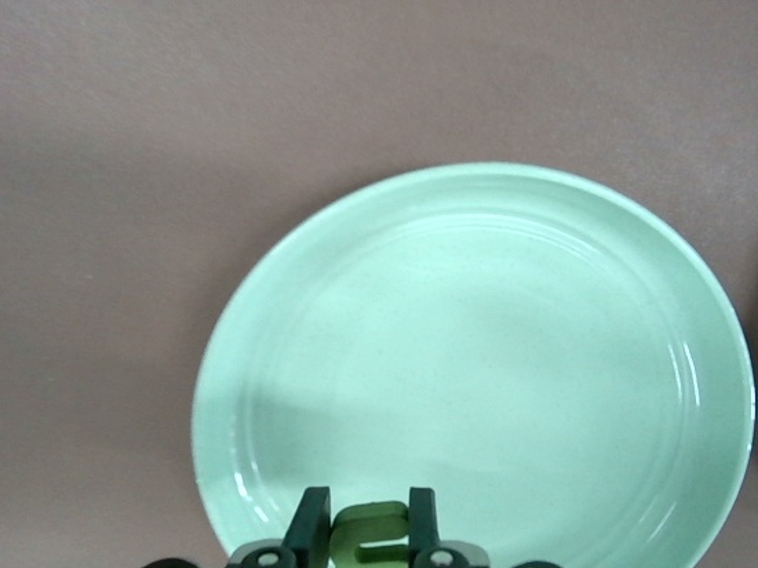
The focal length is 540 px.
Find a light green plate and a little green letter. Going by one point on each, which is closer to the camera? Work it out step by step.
Light green plate: at (509, 360), depth: about 20.3 cm
Little green letter: at (368, 543), depth: about 14.8 cm
Depths: 14.8 < 20.3
Closer: little green letter
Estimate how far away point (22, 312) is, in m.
0.20
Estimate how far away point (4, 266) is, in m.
0.19
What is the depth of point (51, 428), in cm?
21.1
